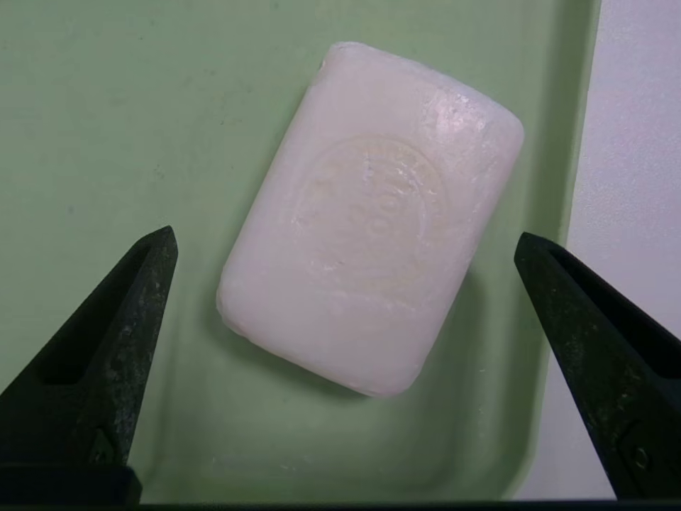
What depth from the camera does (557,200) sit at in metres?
0.147

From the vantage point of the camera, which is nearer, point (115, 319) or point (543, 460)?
point (115, 319)

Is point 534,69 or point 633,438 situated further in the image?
point 534,69

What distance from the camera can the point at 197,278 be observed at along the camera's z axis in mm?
142

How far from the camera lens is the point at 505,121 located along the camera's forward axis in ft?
0.401

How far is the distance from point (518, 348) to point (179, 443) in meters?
0.111

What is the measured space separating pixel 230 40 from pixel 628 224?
141mm

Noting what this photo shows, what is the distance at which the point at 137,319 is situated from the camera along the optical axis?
9.1 cm

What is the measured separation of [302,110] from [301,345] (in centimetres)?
6.2

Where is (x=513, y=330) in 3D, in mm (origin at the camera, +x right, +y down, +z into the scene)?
(55, 24, 148)

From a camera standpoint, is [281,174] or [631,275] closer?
[281,174]

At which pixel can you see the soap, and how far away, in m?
(368, 220), 0.118 m

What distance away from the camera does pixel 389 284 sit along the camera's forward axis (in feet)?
0.388

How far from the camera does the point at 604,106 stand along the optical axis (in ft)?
0.500

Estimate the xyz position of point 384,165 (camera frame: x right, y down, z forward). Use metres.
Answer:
(0.011, -0.023, 0.119)

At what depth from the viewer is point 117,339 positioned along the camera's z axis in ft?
0.261

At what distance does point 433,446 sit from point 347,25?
13.6cm

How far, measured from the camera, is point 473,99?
0.121 meters
